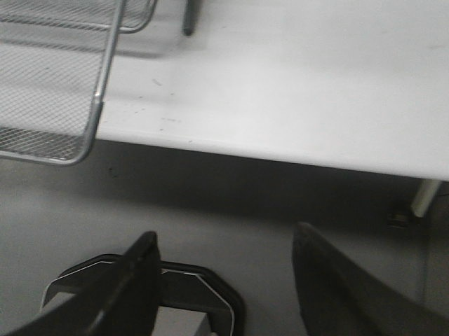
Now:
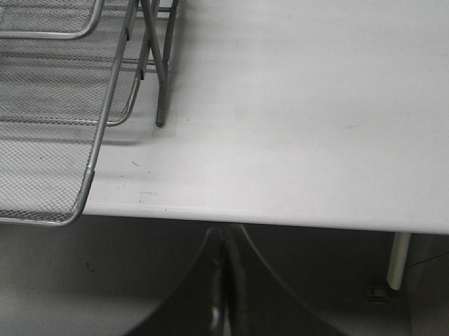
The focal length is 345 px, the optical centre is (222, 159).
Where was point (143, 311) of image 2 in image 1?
[164, 217]
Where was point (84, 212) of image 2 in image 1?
[97, 139]
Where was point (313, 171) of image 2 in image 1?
[374, 105]
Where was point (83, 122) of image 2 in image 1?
[91, 25]
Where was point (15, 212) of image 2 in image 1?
[21, 132]
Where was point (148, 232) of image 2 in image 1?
hidden
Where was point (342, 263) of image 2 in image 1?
[367, 187]
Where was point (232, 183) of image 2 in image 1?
[272, 114]
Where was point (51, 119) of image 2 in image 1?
[54, 20]
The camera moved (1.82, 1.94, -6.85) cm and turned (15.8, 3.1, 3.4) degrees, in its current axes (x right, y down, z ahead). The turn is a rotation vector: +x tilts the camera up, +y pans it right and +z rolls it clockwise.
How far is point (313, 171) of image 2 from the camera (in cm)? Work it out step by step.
In image 1: (374, 105)
Lens distortion: small
Corrected for the turn = (374, 105) rotated by (-15.8, -3.1, -3.4) degrees = (350, 193)
Disparity in x = 350 - 313 = 37 px
Pixels from centre = 350 - 222 = 128 px
Depth = (focal length * move right - pixels from centre * move ahead) / disparity = (345 * 1.82 - 128 * (-6.85)) / 37 = (627.9 - (-876.8)) / 37 = 1504.7 / 37 = 40.7 cm
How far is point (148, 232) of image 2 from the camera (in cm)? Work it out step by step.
In image 1: hidden, so can't triangulate
Depth ≈ 109.8 cm
